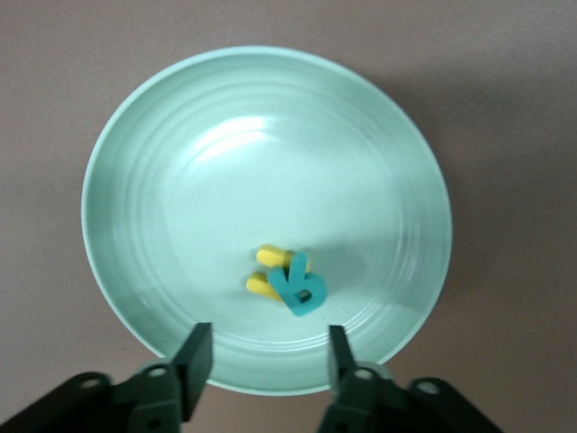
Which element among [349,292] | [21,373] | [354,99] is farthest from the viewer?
[21,373]

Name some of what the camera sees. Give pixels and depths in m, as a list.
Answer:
- mint green plate [135, 116]: 0.178 m
- teal letter [298, 287]: 0.206 m

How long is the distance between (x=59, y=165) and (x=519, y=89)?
262 mm

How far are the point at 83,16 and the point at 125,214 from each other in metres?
0.107

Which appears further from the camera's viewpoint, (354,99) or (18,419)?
(354,99)

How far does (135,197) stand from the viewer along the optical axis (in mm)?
203

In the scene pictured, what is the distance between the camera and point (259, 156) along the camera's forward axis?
0.641 ft

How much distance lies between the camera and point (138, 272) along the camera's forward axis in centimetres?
21.5

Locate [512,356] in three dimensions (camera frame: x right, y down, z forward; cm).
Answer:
(14.4, 8.9, 22.5)

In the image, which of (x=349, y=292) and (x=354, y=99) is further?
(x=349, y=292)

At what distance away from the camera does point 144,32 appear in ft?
0.602

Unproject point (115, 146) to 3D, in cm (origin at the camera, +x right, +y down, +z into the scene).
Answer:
(-9.3, -3.9, 18.4)

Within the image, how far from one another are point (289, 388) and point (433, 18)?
22.1 cm

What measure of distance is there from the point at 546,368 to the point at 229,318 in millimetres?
209

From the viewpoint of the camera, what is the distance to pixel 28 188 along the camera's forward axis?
0.717 feet

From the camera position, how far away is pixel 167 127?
188 millimetres

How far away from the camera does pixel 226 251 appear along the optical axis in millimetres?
215

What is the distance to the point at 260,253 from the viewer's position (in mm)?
207
